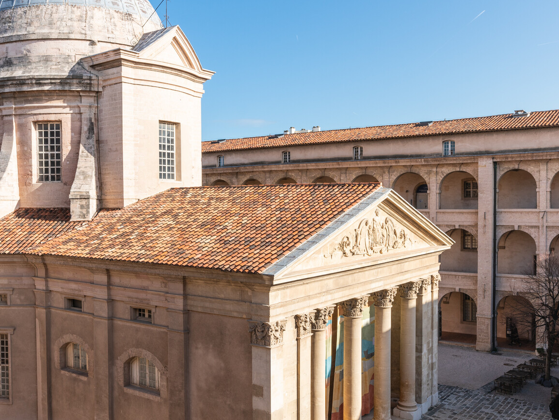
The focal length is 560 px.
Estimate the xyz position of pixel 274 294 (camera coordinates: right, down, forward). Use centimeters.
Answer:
(-14, 225, 1475)

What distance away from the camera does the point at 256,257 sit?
597 inches

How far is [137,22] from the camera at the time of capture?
2647 cm

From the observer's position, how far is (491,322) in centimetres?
3693

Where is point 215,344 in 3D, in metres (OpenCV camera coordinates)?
(-1.86, 3.87, 15.88)

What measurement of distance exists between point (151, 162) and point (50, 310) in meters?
7.59

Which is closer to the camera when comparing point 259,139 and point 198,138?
point 198,138

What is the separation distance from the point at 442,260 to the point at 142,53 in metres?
27.2

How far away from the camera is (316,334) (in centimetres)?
1674

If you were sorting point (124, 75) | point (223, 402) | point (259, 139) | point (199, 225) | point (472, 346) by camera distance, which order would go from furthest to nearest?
point (259, 139)
point (472, 346)
point (124, 75)
point (199, 225)
point (223, 402)

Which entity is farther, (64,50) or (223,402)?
(64,50)

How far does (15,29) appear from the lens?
24.6m

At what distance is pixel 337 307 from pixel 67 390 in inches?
409

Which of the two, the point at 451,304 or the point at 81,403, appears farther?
the point at 451,304

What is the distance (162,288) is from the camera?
1685 centimetres

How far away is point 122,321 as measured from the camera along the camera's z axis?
58.9 ft

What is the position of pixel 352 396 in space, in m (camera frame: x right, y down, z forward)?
(2.43, 6.27, 18.68)

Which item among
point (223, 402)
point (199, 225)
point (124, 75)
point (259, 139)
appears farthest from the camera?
point (259, 139)

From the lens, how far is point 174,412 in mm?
16526

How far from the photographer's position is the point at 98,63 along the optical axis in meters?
23.1

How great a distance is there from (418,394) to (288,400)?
10.5 meters

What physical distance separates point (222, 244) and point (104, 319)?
17.2 ft

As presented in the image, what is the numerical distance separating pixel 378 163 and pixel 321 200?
2200cm
